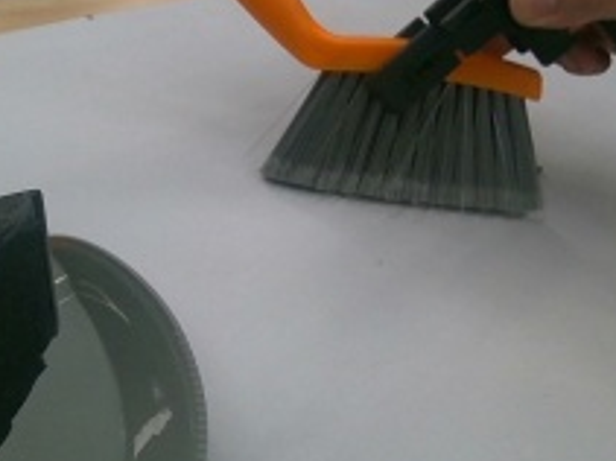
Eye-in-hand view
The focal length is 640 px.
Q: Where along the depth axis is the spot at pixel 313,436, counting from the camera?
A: I'd say 216 millimetres.
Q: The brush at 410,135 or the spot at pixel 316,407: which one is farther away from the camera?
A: I think the brush at 410,135.
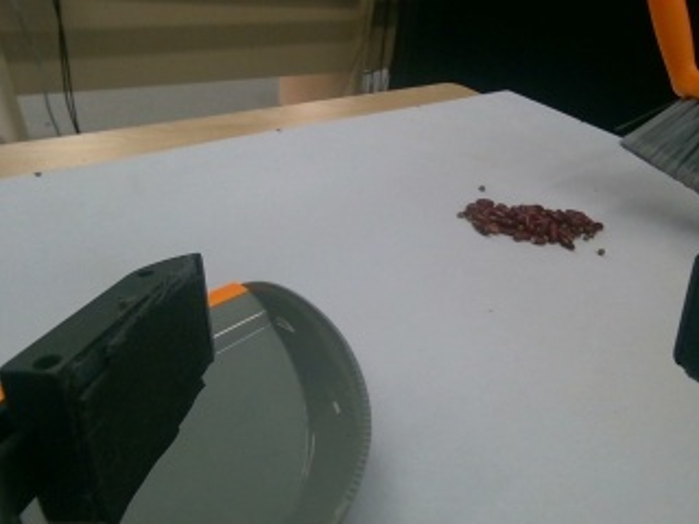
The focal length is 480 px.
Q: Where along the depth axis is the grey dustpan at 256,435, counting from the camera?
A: I'd say 205 millimetres.
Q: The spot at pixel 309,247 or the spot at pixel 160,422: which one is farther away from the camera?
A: I think the spot at pixel 309,247.
